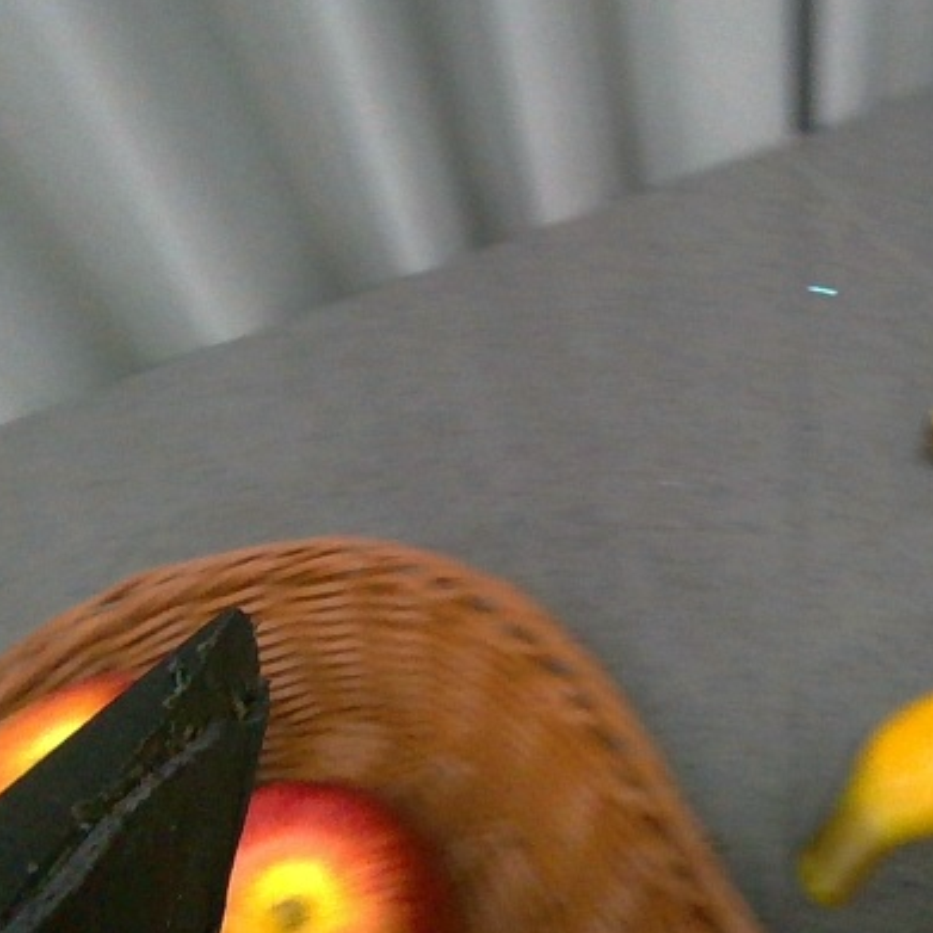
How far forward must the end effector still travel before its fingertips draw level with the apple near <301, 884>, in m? 0.063 m
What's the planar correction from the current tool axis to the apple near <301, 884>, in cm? 6.8 cm to the left and 13.9 cm down
